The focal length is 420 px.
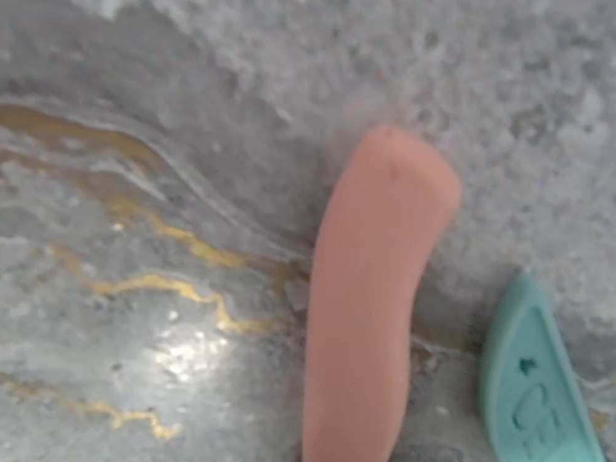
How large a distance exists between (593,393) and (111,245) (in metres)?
0.095

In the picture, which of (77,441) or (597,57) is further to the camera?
(77,441)

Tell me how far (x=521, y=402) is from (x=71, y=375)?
3.39 inches

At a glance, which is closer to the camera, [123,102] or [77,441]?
[123,102]

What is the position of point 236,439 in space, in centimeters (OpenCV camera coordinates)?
(-1.5, 4.1, 8.5)

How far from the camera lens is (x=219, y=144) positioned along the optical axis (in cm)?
6.7

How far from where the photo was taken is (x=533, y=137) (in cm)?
6.3

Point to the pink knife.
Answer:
[365,311]

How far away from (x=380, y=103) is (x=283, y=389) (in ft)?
0.172

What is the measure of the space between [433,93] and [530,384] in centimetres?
5.1

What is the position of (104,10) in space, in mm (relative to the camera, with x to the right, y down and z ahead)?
(-27, -28, 63)

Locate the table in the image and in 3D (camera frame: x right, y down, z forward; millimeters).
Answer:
(26, 311), at (-50, 14, 79)

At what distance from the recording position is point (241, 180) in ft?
0.226

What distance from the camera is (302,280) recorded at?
73 millimetres

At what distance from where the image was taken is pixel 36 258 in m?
0.076

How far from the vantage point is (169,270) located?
0.244ft

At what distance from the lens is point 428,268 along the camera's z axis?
7.1 centimetres

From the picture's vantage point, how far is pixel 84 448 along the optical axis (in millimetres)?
88
